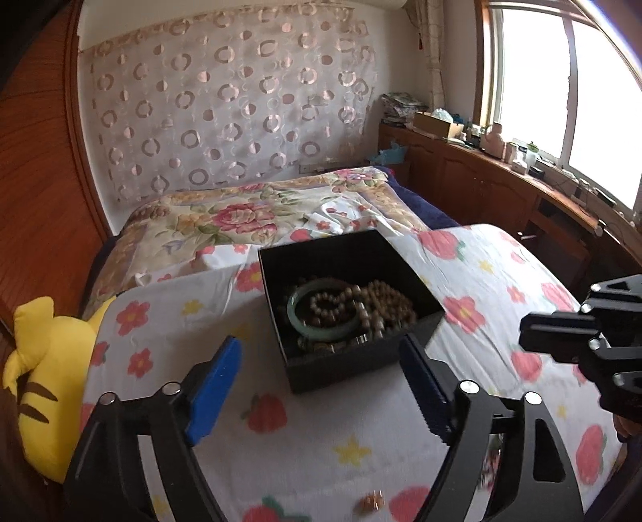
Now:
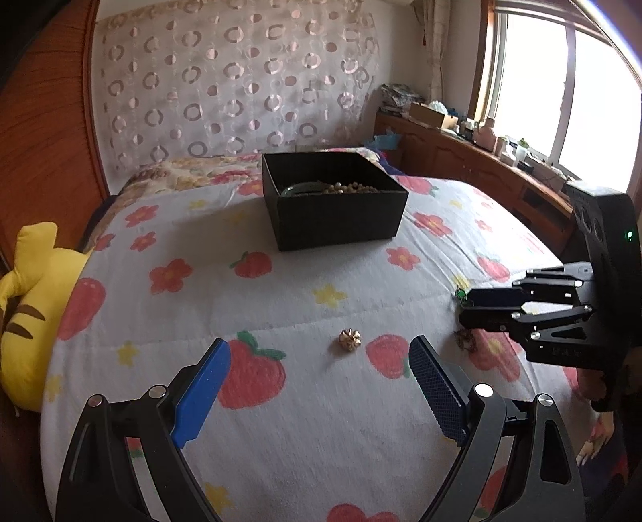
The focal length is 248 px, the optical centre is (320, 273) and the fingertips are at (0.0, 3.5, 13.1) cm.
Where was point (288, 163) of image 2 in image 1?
[294, 256]
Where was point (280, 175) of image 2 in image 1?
[284, 270]
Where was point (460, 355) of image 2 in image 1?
[481, 488]
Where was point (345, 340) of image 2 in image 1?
[369, 502]
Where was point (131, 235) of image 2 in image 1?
[125, 349]
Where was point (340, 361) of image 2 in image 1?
[364, 520]
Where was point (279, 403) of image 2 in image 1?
out of view
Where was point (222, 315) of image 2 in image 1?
[242, 478]
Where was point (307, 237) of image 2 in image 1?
[324, 380]
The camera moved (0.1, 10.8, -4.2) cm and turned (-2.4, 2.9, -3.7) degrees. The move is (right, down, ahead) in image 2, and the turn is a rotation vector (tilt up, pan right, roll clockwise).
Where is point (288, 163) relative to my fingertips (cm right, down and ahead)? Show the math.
In image 1: (294, 256)
Lens distortion: too large to triangulate
Estimated depth ≈ 28.5 cm
Right of the camera ≈ -4.0 cm
Down from the camera ≈ -13.7 cm
From the fingertips = (right, down, depth) - fingertips = (-4.0, -13.7, 28.5) - (0.0, 3.5, 13.1) = (-4.0, -17.2, 15.4) cm
Between the fingers? no
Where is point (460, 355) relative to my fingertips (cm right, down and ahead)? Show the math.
In image 1: (481, 488)
Lens distortion: too large to triangulate
Estimated depth ≈ 15.8 cm
Right of the camera ≈ 10.5 cm
Down from the camera ≈ 6.2 cm
From the fingertips = (right, down, depth) - fingertips = (10.5, 6.2, 15.8) - (0.0, 3.5, 13.1) = (10.5, 2.7, 2.7) cm
Between the fingers? no
